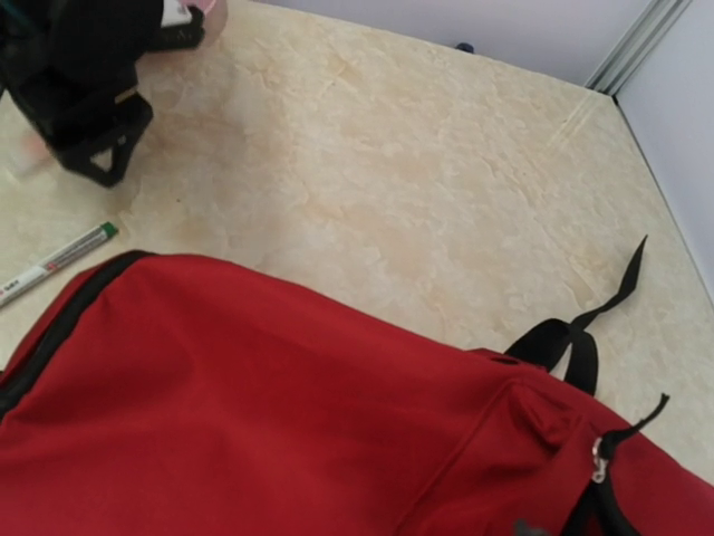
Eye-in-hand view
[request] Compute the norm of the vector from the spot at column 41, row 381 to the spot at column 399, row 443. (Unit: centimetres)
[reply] about 15.8 cm
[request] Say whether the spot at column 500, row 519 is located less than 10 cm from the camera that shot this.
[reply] no
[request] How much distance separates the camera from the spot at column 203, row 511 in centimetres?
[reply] about 23.3 cm
